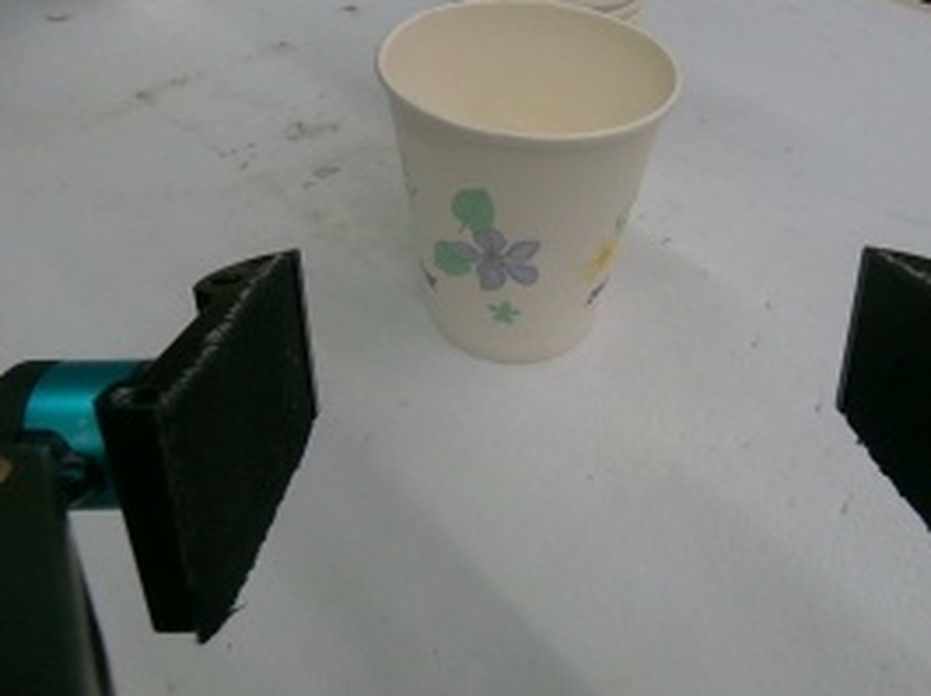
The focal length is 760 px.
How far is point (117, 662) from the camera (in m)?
0.157
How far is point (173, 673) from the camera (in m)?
0.157
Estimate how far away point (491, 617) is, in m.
0.169
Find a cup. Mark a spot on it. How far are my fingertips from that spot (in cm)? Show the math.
Where the fingertips would meet: at (577, 382), depth ≈ 11.2 cm
Cup: at (530, 85), depth ≈ 21.5 cm
Forward = object depth − fingertip depth = 21.5 − 11.2 = 10.3 cm
Right of the fingertips ≈ -0.5 cm
Down from the fingertips ≈ -7.8 cm
Distance = √(forward² + right² + down²) = √(10.3² + (-0.5)² + (-7.8)²) = 12.9 cm
